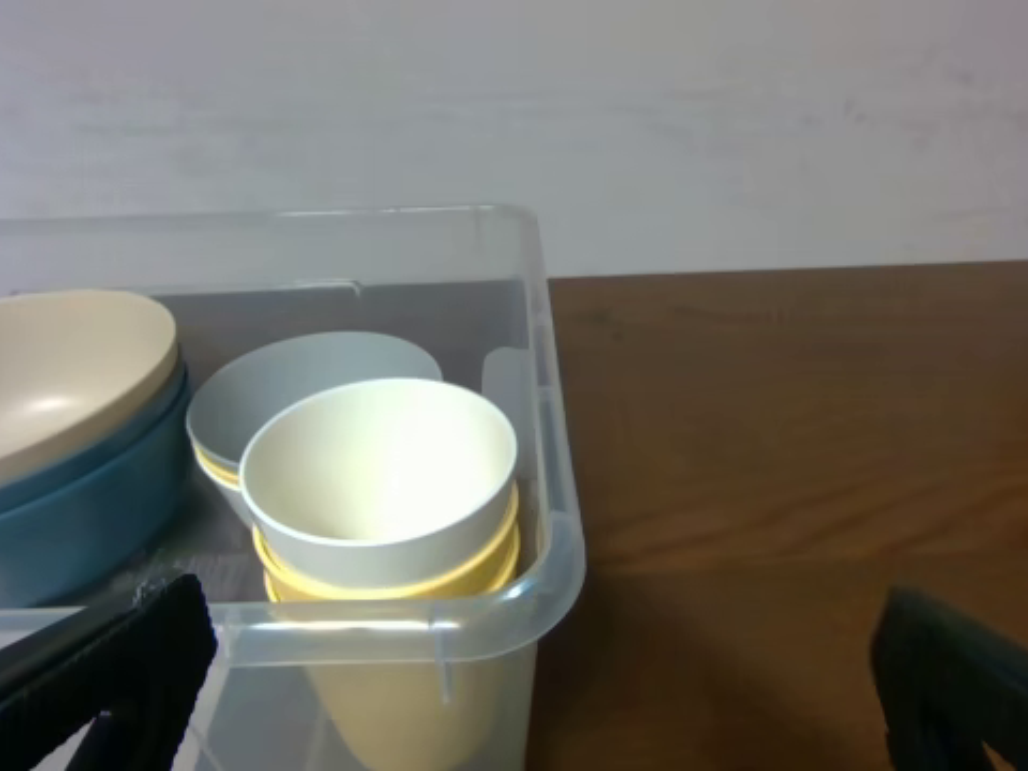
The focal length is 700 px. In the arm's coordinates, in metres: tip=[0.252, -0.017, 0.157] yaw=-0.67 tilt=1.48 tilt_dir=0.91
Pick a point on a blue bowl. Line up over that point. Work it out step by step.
Blue bowl: at (1, 534)
Where the gripper would land: below the image
Gap right in the image ≈ -0.211 m
Gap up in the image ≈ 0.134 m
Image right, in the arm's axes = (cos(yaw), sin(yaw)) = (cos(-0.67), sin(-0.67)) = (0.784, -0.621)
Image up, in the arm's axes = (-sin(yaw), cos(yaw)) = (0.621, 0.784)
Move = gap right · image right + gap up · image up = -0.211 · (0.784, -0.621) + 0.134 · (0.621, 0.784) = (-0.082, 0.236) m
Target = tip + move = (0.252, -0.017) + (-0.082, 0.236) = (0.170, 0.219) m
Length of the move = √((-0.082)² + 0.236²) = 0.250 m
Lined up before the move (within 0.02 m)? 0.250 ≥ 0.02, so no
